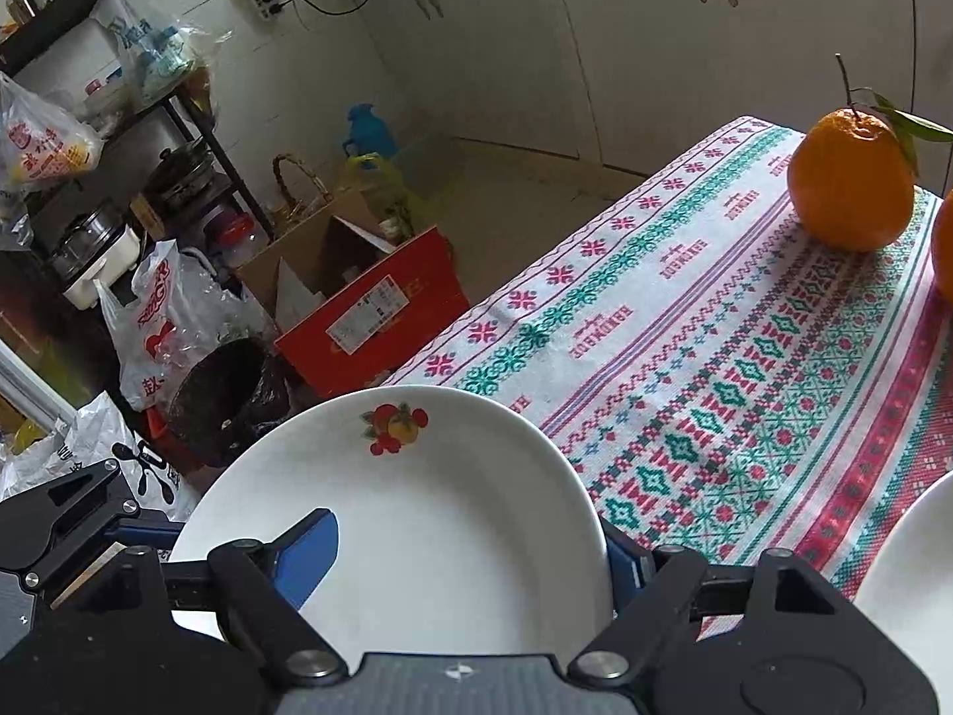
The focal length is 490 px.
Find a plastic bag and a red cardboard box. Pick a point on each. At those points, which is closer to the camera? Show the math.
Plastic bag: pixel (183, 315), depth: about 97.4 cm
Red cardboard box: pixel (374, 321), depth: about 76.5 cm
Depths: 76.5 < 97.4
Answer: red cardboard box
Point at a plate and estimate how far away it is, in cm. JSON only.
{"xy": [469, 546], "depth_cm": 15.4}
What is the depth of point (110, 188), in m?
1.11
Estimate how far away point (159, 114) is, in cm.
109.8
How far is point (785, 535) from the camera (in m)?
0.15
